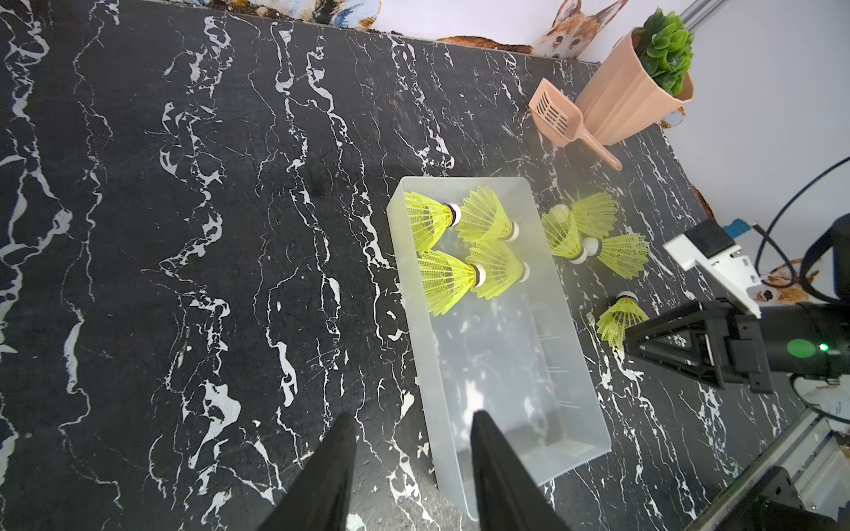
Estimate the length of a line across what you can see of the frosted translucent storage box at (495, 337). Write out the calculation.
Real size: about 18.0 cm
Edges: (414, 353), (573, 322)
Size in the image = sqrt((573 - 414)^2 + (353 - 322)^2) = 162 px
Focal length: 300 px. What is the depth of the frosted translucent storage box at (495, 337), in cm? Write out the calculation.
Distance from the camera = focal length * real size / size in the image = 300 * 18.0 / 162 = 33.3 cm
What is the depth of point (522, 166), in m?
0.46
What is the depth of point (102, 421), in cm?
21.6
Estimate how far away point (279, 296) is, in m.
0.28
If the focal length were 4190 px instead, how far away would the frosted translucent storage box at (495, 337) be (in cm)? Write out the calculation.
Distance from the camera = focal length * real size / size in the image = 4190 * 18.0 / 162 = 465.6 cm
